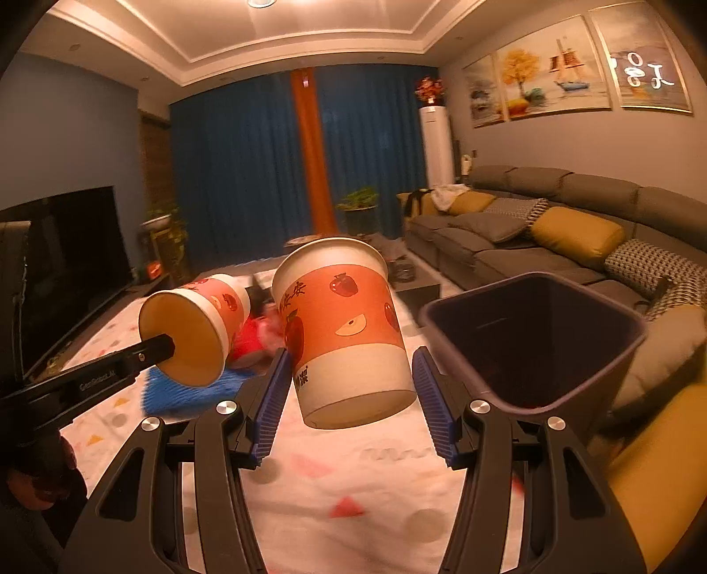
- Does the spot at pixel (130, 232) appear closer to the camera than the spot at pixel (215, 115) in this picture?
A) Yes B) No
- A) Yes
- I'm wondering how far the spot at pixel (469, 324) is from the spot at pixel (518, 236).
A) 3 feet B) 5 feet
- B) 5 feet
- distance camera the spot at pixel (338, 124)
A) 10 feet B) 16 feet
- A) 10 feet
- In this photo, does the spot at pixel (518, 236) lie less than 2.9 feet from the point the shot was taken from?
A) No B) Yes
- A) No
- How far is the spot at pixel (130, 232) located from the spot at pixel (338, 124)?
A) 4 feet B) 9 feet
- B) 9 feet
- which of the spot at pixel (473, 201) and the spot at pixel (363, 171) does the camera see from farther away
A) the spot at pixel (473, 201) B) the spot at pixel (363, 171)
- B) the spot at pixel (363, 171)
